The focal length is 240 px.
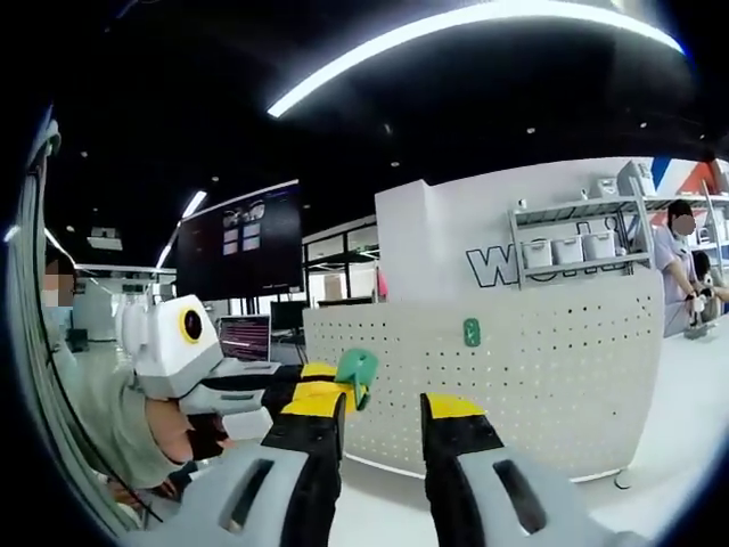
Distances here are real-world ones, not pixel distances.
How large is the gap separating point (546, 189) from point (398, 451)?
302.7cm

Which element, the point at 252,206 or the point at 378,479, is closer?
the point at 378,479

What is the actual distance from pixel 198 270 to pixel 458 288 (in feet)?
8.762

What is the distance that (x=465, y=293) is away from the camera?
2.765m

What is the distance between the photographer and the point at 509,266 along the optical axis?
248.5 centimetres

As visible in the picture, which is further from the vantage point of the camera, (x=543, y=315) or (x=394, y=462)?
(x=394, y=462)

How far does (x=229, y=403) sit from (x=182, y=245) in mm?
950

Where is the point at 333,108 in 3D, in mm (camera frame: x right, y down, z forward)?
(-427, -1644, 1858)

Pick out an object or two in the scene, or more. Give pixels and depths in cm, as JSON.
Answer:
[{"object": "pegboard", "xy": [548, 377], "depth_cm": 26.9}]

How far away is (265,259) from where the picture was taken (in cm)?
67.4

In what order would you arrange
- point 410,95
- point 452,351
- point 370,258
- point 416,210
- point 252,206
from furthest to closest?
point 370,258 > point 416,210 > point 410,95 > point 252,206 > point 452,351

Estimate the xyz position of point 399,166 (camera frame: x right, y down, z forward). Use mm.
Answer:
(274, -1449, 2837)

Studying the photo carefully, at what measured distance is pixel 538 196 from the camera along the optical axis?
2270mm

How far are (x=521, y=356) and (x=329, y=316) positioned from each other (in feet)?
1.203

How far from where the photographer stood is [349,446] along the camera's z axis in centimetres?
46.3

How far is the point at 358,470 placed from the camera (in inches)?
16.07

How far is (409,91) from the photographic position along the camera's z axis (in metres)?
1.716

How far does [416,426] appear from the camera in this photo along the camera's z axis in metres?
0.380
